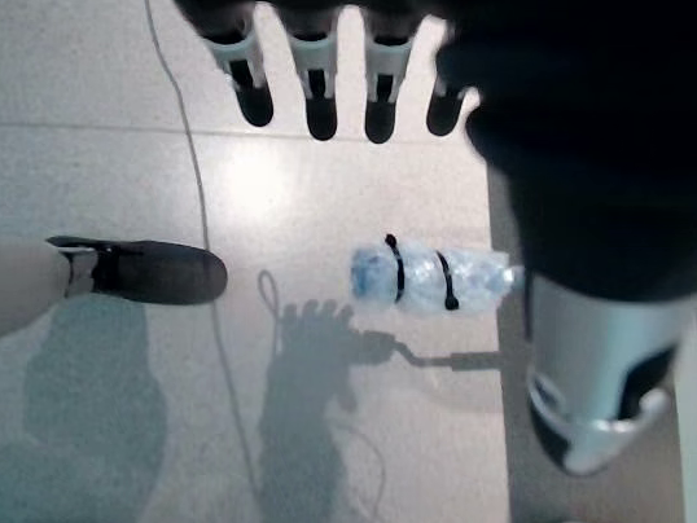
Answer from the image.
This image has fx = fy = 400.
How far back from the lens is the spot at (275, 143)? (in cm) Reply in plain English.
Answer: In this image, the depth of the spot at (275, 143) is roughly 51.4 cm.
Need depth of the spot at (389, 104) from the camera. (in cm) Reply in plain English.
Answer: Seen from the camera, the spot at (389, 104) lies at a depth of 17.3 cm.
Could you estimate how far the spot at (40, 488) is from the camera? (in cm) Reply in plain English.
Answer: The spot at (40, 488) has a depth from the camera of 43.4 cm.
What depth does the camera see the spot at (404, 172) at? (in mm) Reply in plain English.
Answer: Looking through the camera, the spot at (404, 172) is about 534 mm away.
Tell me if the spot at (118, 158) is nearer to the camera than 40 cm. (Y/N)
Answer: N
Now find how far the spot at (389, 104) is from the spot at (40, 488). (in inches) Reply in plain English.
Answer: The segment joining the spot at (40, 488) and the spot at (389, 104) has a length of 20.8 in.
